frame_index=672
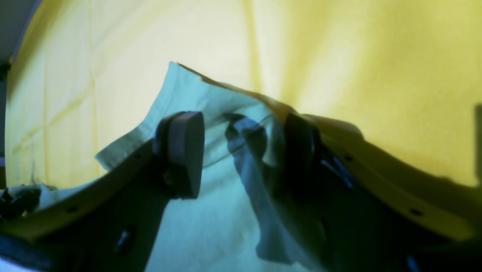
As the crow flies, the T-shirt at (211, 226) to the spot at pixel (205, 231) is 9 mm.
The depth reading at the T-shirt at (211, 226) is 147 mm.
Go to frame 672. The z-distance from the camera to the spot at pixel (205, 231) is 152 mm.
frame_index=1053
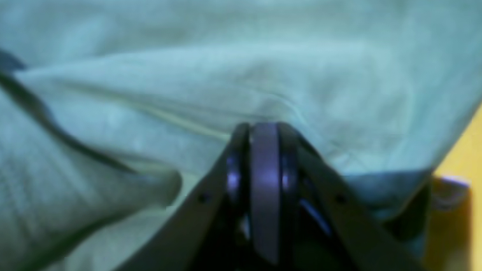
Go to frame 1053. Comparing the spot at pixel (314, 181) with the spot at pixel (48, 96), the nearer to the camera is the spot at pixel (314, 181).
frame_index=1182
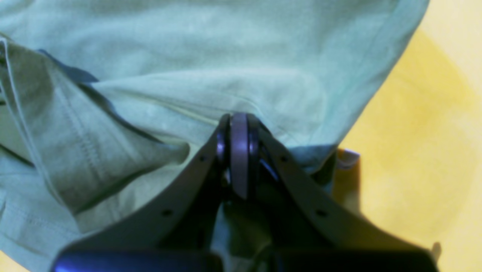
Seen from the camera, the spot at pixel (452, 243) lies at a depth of 113 mm.
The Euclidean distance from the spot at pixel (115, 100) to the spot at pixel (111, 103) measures 3 mm.
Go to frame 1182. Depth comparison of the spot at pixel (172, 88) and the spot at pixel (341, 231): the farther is the spot at pixel (172, 88).
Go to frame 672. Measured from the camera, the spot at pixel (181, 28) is 183 mm away.
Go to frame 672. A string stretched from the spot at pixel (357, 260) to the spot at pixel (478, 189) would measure 61 mm.
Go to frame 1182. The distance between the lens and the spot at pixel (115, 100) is 128 mm.
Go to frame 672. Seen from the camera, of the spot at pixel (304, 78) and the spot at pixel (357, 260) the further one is the spot at pixel (304, 78).
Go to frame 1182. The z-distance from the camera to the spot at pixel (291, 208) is 66 mm.
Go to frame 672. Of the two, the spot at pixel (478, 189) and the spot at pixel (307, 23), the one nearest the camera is the spot at pixel (478, 189).
